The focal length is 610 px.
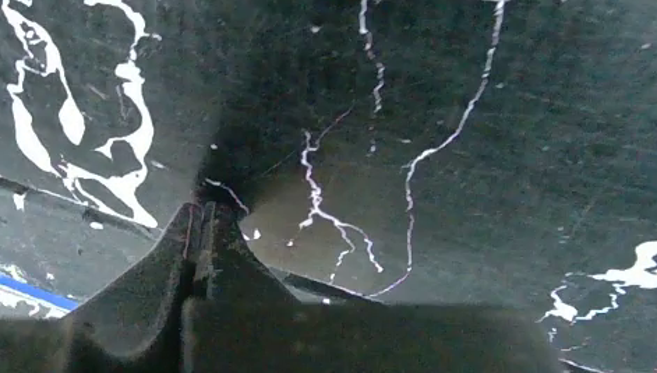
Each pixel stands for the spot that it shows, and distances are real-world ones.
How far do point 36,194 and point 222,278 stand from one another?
0.106 m

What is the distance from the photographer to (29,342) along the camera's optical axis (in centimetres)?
3.1

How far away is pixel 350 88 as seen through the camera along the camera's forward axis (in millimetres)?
109

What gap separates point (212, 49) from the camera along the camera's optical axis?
110 mm

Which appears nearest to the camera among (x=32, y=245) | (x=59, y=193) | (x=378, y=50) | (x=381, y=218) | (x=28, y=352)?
(x=28, y=352)

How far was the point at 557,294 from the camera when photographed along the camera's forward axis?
14.0 centimetres

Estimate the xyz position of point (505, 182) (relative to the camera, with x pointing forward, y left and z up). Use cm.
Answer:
(11.8, -3.2, 0.1)

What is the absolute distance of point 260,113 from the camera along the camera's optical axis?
0.119m

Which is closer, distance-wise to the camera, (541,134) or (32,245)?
(541,134)

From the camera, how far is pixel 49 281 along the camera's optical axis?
0.217 meters

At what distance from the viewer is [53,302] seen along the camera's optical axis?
0.227 m

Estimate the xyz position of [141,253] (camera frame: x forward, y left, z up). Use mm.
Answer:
(182, 58, -21)

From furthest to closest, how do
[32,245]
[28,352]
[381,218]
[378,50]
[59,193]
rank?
[32,245] → [59,193] → [381,218] → [378,50] → [28,352]

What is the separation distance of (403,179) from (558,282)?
4.1cm

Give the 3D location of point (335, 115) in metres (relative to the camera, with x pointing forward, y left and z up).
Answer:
(0.115, -0.001, 0.014)

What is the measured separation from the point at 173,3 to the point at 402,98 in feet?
0.144

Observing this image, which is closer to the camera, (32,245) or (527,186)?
(527,186)

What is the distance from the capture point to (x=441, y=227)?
0.434ft

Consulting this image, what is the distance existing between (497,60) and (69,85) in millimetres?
88

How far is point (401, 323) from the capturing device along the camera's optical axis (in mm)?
35

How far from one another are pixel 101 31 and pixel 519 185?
8.5cm

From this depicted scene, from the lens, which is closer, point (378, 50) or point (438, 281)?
point (378, 50)
